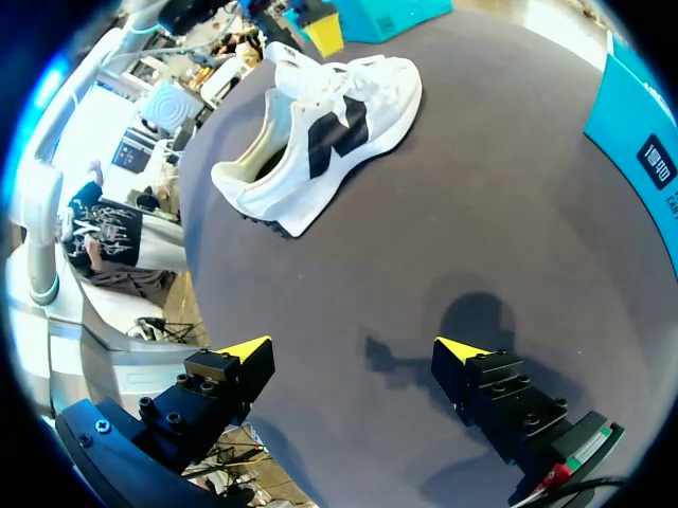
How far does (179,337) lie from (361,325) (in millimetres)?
2416

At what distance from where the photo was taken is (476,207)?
0.19 meters

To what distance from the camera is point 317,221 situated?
26.3 cm

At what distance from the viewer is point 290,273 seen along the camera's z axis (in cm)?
26.7

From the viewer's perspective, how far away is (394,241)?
0.716 feet

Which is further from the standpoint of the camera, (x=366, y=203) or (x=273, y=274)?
(x=273, y=274)

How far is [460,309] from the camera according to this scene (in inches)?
7.12

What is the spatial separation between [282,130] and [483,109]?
0.818 feet

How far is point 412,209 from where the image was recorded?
0.22 m

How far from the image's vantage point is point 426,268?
0.659 feet

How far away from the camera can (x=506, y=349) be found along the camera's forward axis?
6.06 inches

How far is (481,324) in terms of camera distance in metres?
0.17

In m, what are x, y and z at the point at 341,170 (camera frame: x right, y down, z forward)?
(-0.014, -0.098, 0.229)

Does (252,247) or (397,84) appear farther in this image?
(252,247)

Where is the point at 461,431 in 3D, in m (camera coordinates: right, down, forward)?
(0.105, 0.168, 0.152)

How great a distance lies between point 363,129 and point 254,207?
13.7 centimetres

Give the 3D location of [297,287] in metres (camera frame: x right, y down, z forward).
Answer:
(-0.068, 0.032, 0.259)

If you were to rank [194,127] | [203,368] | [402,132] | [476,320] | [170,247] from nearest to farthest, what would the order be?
1. [203,368]
2. [476,320]
3. [402,132]
4. [170,247]
5. [194,127]

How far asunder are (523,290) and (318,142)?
232 millimetres

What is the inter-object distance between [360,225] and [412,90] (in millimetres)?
179

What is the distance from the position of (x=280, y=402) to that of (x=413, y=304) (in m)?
0.22

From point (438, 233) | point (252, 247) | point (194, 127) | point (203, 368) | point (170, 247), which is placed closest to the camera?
point (203, 368)
